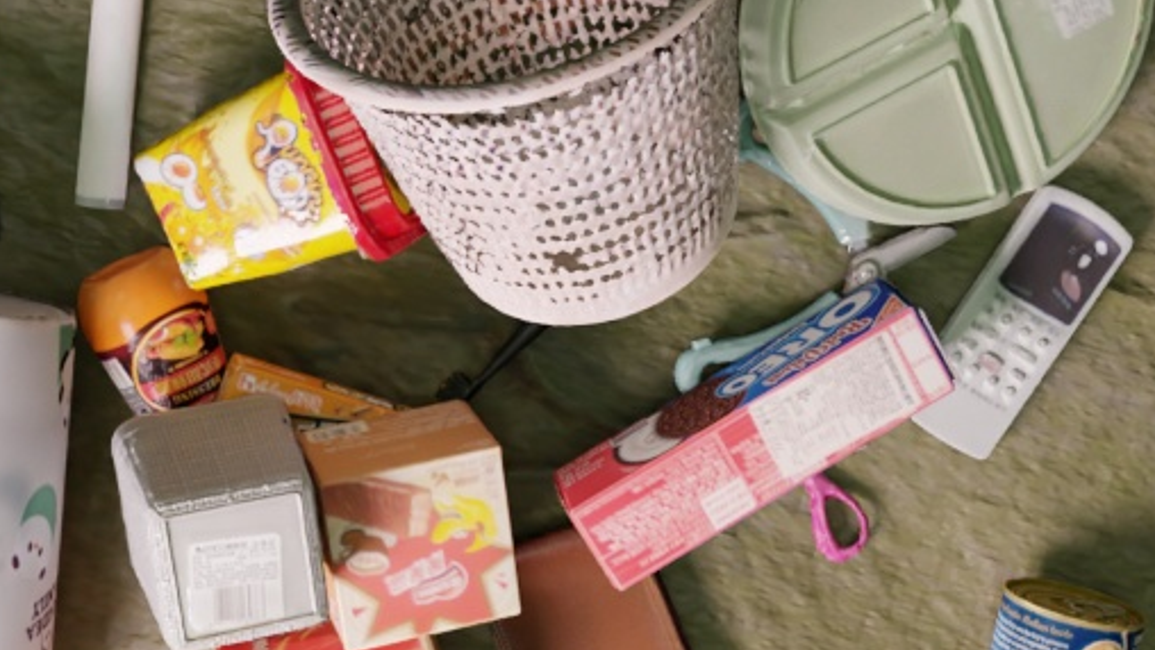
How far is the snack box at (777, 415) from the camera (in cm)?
107.9
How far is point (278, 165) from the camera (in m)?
1.013
